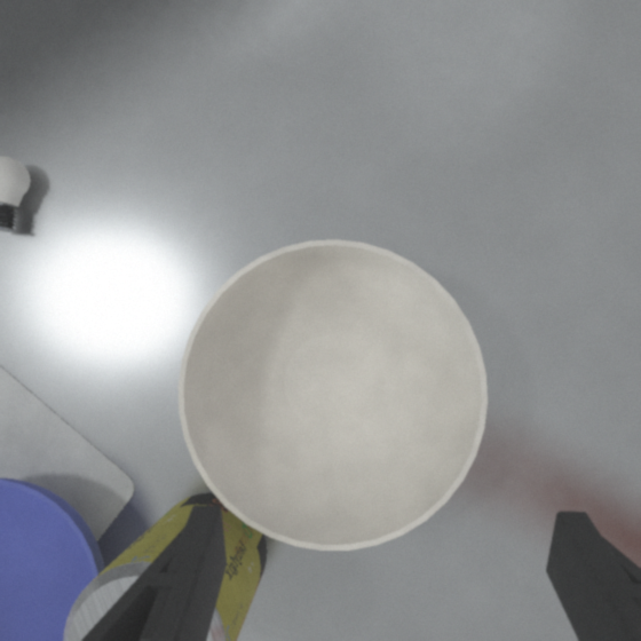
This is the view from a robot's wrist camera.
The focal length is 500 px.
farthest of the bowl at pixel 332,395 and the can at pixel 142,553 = bowl
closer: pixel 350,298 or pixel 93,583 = pixel 93,583
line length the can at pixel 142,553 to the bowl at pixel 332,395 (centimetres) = 14.0
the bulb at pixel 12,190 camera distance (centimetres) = 32.4
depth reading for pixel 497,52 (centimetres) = 32.5
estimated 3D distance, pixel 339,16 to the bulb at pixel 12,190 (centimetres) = 24.5
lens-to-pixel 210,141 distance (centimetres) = 33.6
